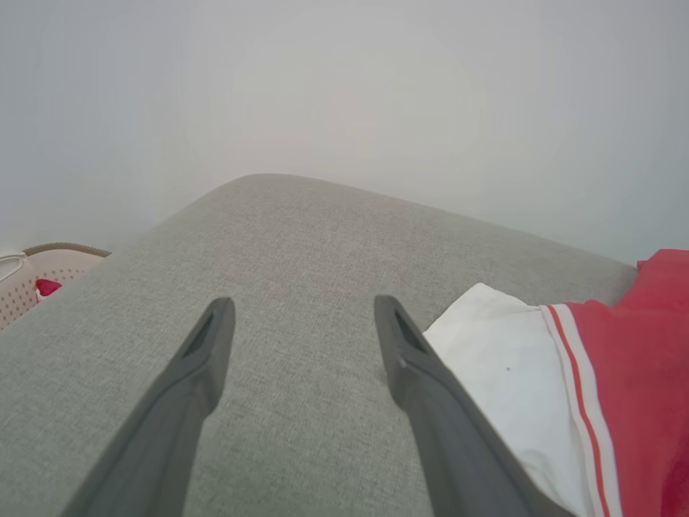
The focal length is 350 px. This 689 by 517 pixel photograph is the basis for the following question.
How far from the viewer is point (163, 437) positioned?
5.8 cm

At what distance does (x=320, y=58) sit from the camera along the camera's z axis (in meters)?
0.530

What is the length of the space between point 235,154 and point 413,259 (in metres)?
0.492

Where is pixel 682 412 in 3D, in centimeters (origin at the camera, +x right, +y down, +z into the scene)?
(18.9, 8.6, 20.6)

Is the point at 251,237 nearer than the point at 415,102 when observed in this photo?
Yes

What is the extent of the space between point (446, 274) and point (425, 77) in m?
0.363

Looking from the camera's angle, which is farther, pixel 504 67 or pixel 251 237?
pixel 504 67

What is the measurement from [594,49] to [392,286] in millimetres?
443

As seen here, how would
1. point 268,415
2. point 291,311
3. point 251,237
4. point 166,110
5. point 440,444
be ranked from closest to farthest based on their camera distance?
point 440,444, point 268,415, point 291,311, point 251,237, point 166,110

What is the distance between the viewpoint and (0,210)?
1.587 feet

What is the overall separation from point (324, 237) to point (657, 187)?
1.730 ft

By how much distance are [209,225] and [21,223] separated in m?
0.466

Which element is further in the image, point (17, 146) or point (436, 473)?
point (17, 146)

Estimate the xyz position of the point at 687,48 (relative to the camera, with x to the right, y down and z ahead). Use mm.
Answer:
(417, -255, 429)

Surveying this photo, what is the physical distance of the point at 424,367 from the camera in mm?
80

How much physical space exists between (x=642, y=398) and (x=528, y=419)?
73 millimetres

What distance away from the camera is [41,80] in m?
0.482

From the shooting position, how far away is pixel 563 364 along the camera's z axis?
231mm

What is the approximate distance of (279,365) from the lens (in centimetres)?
20.7

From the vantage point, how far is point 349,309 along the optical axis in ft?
0.806

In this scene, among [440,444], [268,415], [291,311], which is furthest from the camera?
[291,311]

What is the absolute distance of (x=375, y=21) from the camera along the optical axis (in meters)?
0.487

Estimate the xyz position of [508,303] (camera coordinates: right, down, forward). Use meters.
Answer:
(0.118, 0.033, 0.268)
